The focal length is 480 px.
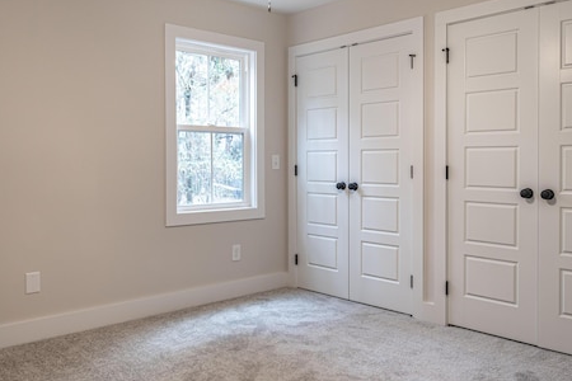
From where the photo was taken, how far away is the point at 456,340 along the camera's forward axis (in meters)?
3.15

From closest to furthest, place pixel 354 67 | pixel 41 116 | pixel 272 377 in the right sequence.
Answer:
pixel 272 377 < pixel 41 116 < pixel 354 67

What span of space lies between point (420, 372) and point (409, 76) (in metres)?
2.07

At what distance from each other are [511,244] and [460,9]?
5.35 feet

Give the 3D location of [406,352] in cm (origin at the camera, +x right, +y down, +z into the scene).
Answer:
(73, 98, 297)

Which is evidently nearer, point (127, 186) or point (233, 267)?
point (127, 186)

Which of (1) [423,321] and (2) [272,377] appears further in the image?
(1) [423,321]

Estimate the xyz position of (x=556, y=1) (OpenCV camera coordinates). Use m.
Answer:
(1.64, -1.15, 2.83)

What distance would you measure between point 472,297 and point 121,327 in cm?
245

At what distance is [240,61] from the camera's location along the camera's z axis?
4.27m

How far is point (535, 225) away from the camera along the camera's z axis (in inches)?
118

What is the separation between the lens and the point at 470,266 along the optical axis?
333 cm

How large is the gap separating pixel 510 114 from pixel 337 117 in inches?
56.9

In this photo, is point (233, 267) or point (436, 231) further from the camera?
point (233, 267)

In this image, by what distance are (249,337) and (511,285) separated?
1.75 m

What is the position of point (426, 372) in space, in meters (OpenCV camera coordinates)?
(0.77, 1.00, 2.68)

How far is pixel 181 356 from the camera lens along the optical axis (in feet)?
9.62

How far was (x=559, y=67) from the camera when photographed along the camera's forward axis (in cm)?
283

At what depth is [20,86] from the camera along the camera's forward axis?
122 inches

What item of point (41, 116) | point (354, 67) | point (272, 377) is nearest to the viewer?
point (272, 377)

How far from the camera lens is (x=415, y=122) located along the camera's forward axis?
11.6 feet

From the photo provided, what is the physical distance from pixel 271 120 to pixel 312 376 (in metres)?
2.43

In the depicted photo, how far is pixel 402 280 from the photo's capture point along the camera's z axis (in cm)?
374
